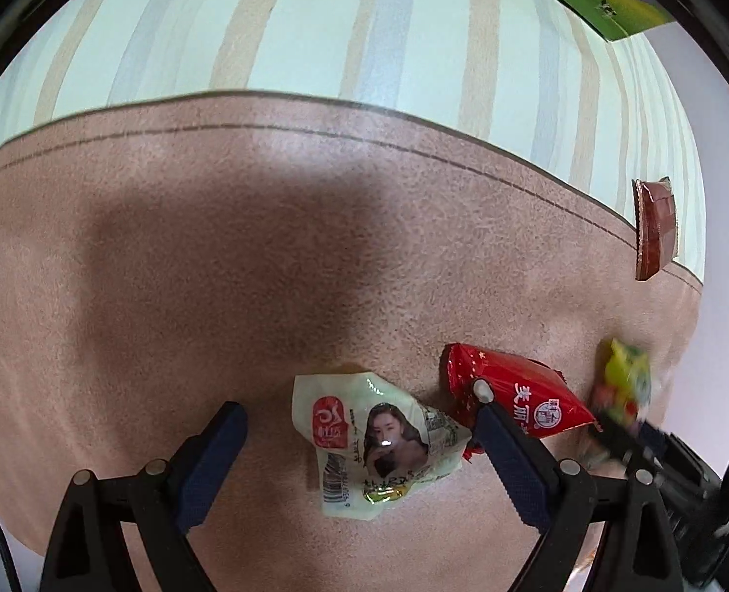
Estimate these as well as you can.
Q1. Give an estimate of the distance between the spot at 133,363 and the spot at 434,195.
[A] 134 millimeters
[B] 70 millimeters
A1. [A] 134 millimeters

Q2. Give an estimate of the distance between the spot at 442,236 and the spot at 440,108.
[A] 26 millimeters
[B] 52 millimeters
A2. [B] 52 millimeters

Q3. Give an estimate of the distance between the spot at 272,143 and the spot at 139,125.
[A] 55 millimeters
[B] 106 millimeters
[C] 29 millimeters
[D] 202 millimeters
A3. [A] 55 millimeters

